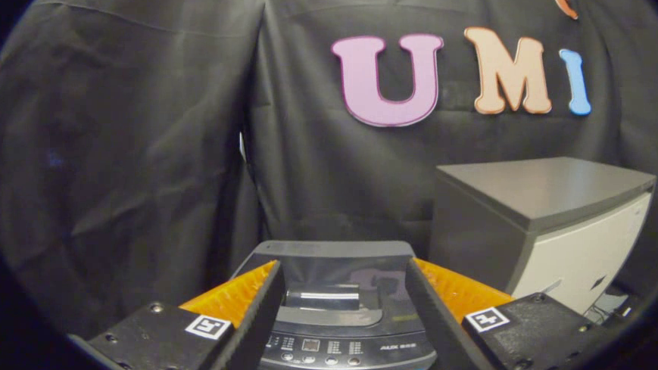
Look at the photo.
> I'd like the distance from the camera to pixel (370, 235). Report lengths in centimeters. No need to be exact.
69 centimeters
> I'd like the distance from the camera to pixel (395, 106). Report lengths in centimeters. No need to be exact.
58 centimeters
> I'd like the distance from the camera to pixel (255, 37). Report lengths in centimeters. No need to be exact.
53 centimeters
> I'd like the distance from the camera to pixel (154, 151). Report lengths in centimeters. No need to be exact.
33 centimeters
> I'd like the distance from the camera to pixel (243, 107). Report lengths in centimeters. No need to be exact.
58 centimeters
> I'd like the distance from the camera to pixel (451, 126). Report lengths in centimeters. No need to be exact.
57 centimeters
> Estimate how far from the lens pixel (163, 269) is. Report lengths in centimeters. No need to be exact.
33 centimeters
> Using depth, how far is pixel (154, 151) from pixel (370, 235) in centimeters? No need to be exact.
59 centimeters
